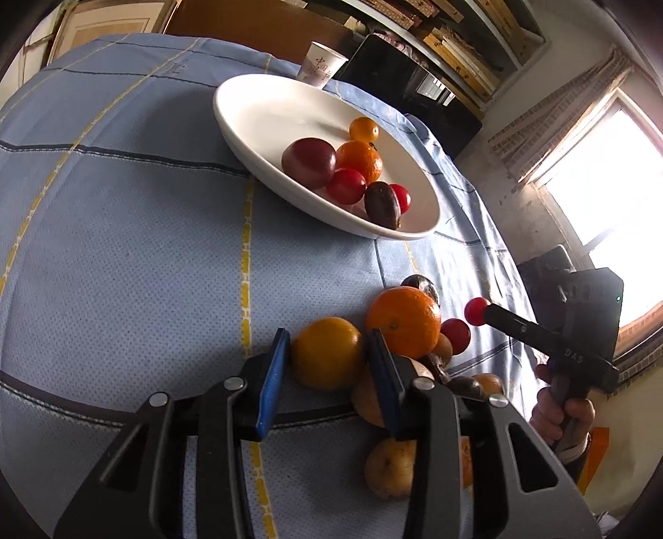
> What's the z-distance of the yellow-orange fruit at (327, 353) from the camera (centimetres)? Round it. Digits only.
11
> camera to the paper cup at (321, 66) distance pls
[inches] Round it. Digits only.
13
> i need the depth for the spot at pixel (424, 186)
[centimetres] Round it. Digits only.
28
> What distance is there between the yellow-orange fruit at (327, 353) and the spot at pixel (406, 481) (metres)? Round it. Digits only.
0.08
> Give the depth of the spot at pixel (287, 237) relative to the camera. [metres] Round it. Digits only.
0.17
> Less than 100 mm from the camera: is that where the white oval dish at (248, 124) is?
no
